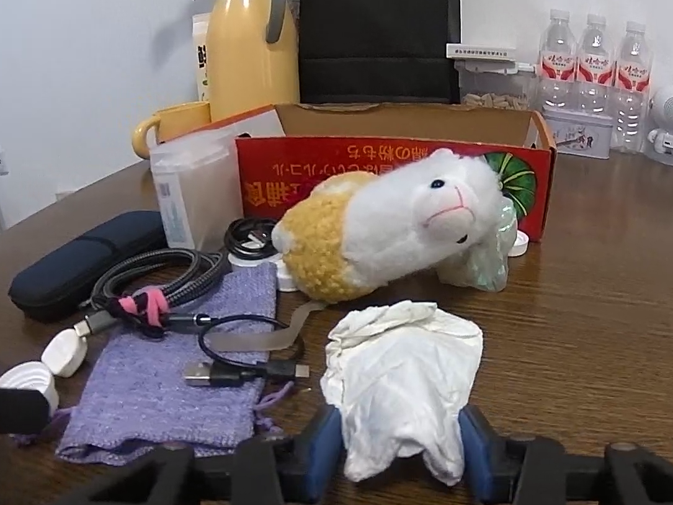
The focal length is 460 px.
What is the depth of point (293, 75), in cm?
61.0
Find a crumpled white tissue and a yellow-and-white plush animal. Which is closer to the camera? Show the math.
Crumpled white tissue: pixel (405, 375), depth ~ 14.1 cm
Yellow-and-white plush animal: pixel (386, 232), depth ~ 21.2 cm
Depths: 14.1 < 21.2
Closer: crumpled white tissue
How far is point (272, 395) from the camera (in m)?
0.182
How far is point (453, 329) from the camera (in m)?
0.174
